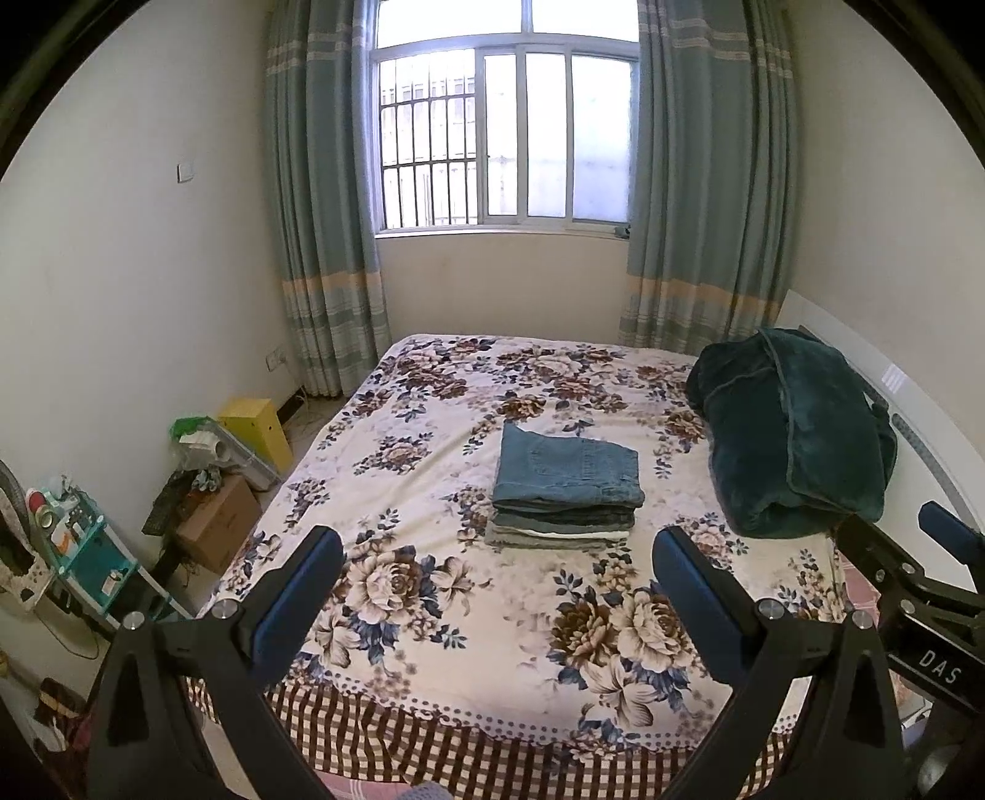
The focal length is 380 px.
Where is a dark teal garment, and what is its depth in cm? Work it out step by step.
Location: (555, 484)
Edges: (497, 472), (643, 501)
Size in pixels = √((643 - 497)² + (501 - 472)²) = 149 px
Physical size ≈ 30.5 cm
Distance from the camera = focal length · physical size / size in pixels = 380 · 30.5 / 149 = 77.8 cm
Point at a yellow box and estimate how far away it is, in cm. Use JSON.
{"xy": [251, 420], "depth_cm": 145.3}
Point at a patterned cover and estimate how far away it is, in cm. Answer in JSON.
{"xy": [480, 671], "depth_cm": 57.3}
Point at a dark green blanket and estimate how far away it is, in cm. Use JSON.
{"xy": [801, 451], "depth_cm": 69.5}
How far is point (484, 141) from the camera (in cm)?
157.4
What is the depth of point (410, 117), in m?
1.565
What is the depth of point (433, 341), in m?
1.705
